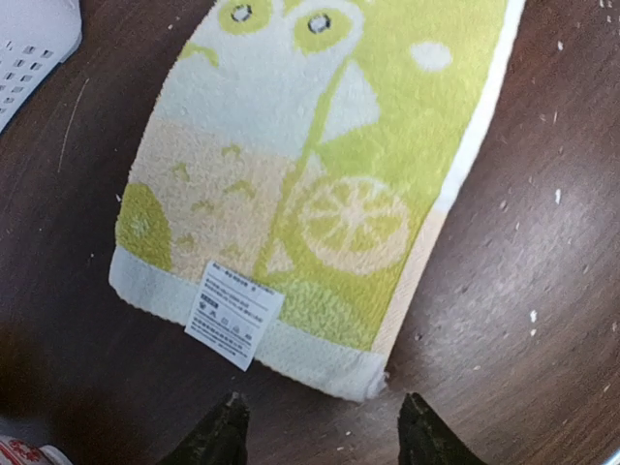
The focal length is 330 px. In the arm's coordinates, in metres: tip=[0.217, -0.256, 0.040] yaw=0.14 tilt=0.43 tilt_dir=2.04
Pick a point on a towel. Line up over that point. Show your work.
Towel: at (315, 131)
Where the gripper would land: (330, 381)
Offset right in the image ≈ -0.005 m
Offset up in the image ≈ 0.092 m
Image right, in the arm's axes = (cos(yaw), sin(yaw)) = (cos(0.14), sin(0.14)) = (0.990, 0.140)
Image up, in the arm's axes = (-sin(yaw), cos(yaw)) = (-0.140, 0.990)
Move = offset right × image right + offset up × image up = -0.005 × (0.990, 0.140) + 0.092 × (-0.140, 0.990) = (-0.018, 0.090) m
Target = tip + move = (0.217, -0.256) + (-0.018, 0.090) = (0.199, -0.166) m
Distance to move = √((-0.018)² + 0.090²) = 0.092 m
Lined up to begin with (within 0.02 m)? 0.092 ≥ 0.02, so no
